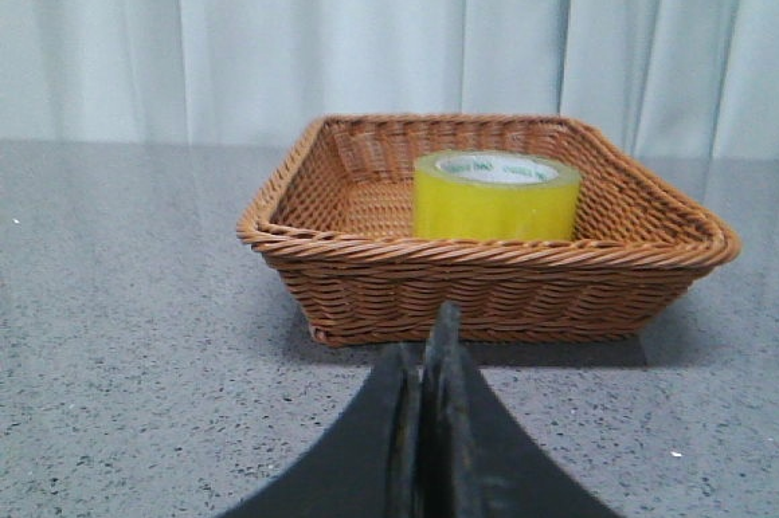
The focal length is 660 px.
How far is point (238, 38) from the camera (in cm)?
73.4
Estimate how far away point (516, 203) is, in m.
0.391
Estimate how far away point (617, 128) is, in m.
0.784
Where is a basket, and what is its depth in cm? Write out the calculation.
Pixel: (404, 289)
Opposite edges: (237, 233), (723, 222)
Apparent span = sqrt((723 - 237)^2 + (233 - 222)^2) = 486 px
True span: about 24.0 cm
Distance = focal length * true span / apparent span = 660 * 24.0 / 486 = 32.6 cm
